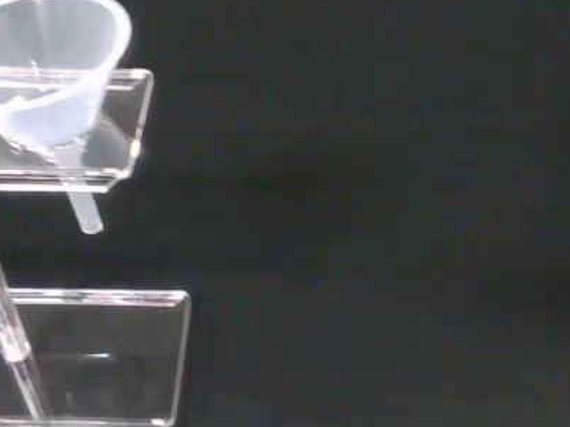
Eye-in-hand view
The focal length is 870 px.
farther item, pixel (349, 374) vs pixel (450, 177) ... Pixel (450, 177).
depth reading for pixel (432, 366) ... 52.0 cm.
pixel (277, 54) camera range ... 74.4 cm.
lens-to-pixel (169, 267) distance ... 57.5 cm.
